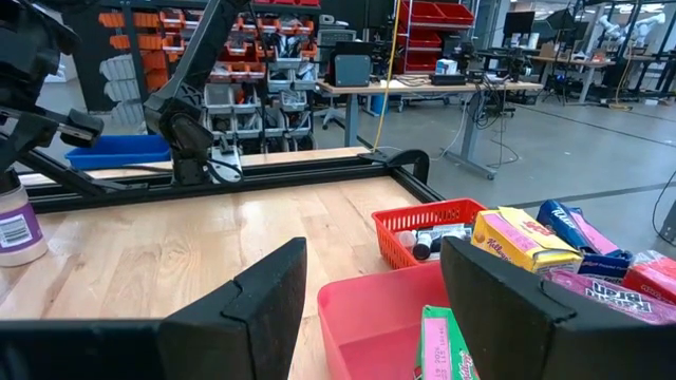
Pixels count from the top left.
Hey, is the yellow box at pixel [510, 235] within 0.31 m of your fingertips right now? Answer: Yes
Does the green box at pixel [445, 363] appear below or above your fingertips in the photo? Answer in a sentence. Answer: In the photo, the green box at pixel [445, 363] is below the fingertips.
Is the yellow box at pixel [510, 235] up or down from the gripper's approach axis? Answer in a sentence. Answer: Move down.
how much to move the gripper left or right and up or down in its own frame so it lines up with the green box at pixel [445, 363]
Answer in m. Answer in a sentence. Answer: Move the gripper 0.039 m to the right and 0.076 m down.
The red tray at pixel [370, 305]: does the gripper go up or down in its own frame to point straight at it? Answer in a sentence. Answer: For pointing at the red tray at pixel [370, 305], the required vertical shift in the gripper frame is down.
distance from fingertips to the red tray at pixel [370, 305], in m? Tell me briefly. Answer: roughly 0.212 m
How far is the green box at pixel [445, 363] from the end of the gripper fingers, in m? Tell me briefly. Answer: About 0.089 m.
